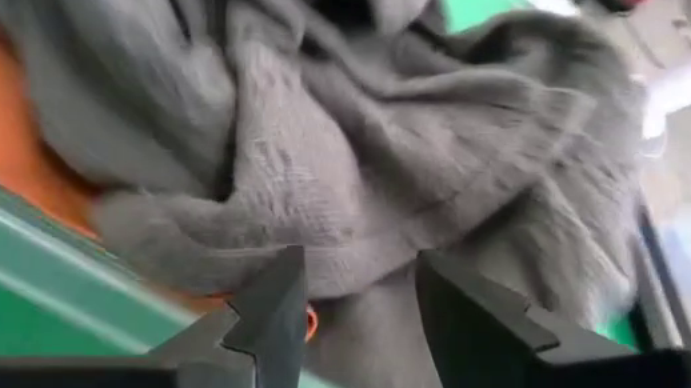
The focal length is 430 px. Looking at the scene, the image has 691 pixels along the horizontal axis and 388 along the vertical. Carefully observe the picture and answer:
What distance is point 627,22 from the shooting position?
197.9cm

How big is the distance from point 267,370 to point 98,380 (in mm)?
31

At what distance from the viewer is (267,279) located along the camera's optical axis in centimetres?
8.3

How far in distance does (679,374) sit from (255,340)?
47 mm

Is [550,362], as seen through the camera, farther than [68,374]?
Yes

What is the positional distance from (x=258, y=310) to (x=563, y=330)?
4.7cm

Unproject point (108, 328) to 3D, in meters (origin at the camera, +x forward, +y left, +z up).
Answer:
(0.215, 0.121, -0.069)

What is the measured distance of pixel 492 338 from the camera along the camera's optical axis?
70 millimetres

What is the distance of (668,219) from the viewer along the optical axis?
67.24 inches

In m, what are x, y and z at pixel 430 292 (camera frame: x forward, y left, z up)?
(0.096, -0.018, -0.022)

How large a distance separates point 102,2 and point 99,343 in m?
0.168

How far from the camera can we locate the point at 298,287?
0.277ft

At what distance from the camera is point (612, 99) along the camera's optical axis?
166 mm

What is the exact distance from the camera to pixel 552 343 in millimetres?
62

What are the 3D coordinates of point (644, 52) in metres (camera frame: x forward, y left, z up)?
(1.965, -1.325, 0.627)

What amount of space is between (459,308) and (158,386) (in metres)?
0.060

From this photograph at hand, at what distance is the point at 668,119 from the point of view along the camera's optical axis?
1886 millimetres

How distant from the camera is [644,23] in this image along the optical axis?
2.028m
